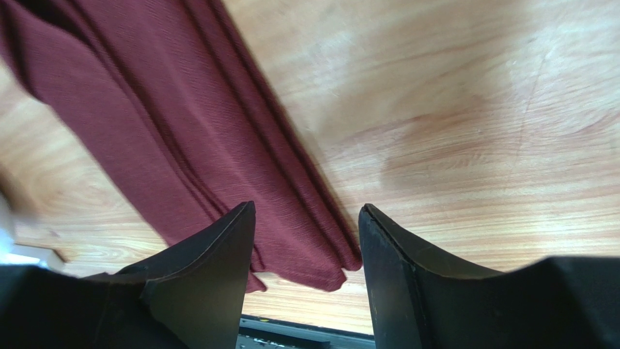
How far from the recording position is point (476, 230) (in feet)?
0.50

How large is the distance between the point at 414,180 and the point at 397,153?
0.02m

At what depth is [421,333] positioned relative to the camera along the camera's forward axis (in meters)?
0.07

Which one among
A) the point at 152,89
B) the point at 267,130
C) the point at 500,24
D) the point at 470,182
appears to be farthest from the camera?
the point at 152,89

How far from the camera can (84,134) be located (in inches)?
9.48

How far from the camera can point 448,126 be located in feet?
0.43

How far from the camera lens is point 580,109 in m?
0.11

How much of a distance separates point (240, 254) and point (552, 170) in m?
0.13

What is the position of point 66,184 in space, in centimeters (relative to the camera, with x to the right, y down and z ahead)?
(-24.8, 1.2, 32.0)

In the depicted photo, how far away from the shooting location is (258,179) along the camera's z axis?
17.9 centimetres

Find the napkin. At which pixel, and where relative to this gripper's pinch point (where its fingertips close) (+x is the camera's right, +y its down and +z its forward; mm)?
(181, 131), offset (-78, -44, 48)

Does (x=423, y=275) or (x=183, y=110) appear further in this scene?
(x=183, y=110)

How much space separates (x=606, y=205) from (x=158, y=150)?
0.24 m

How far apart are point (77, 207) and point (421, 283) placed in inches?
15.33

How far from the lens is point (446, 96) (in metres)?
0.12

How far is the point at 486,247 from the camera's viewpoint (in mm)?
155

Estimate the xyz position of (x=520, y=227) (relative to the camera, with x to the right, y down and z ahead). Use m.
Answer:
(0.098, 0.025, 0.142)
